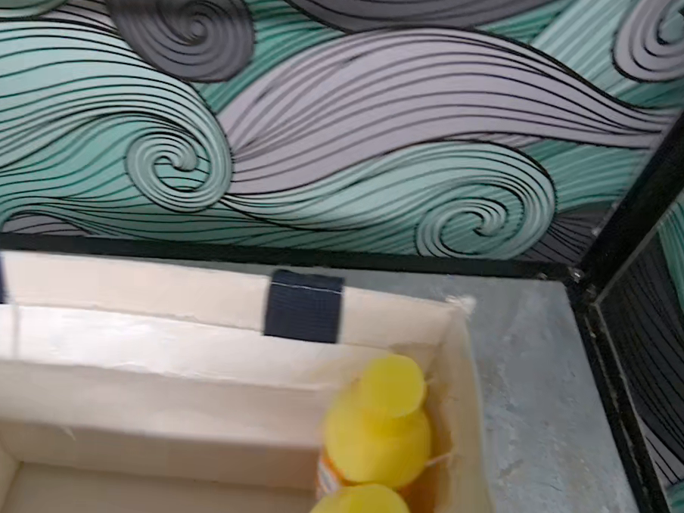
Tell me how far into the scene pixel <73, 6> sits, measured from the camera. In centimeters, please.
Somewhere near 42.4 cm.
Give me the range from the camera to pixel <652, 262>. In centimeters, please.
It's 55.8 cm away.
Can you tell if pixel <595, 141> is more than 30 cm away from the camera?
Yep
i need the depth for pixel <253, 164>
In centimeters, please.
It's roughly 53.8 cm from the lens.
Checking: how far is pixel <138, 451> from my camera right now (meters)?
Depth: 0.365 m.
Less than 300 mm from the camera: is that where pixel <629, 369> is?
Nope
